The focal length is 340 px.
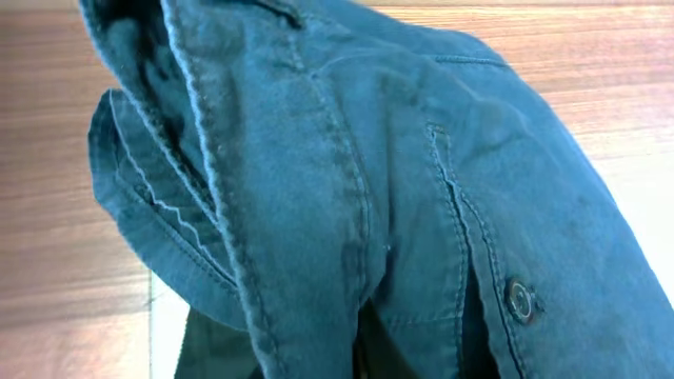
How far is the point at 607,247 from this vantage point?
16.8 cm

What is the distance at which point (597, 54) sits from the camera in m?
0.34

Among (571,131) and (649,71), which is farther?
(649,71)

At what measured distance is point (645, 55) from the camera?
0.34 meters

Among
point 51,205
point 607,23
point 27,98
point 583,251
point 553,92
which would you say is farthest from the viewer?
point 607,23

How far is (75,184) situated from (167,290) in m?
0.11

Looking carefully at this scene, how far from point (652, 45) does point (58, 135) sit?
567 millimetres

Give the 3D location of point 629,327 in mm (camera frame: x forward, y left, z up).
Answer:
(154, -133, -63)

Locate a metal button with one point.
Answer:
(516, 300)

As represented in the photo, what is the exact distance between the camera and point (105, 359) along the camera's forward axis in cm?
23.3

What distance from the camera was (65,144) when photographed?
0.28 m

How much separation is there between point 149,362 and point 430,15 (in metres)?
0.39

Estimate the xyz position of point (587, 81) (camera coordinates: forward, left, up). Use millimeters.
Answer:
(332, -245, 107)

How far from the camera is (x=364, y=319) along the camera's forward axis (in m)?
0.08

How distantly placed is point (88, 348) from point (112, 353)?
0.02 meters

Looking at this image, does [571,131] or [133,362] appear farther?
[571,131]

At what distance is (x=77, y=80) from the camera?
0.29 m

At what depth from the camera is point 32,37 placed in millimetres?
301
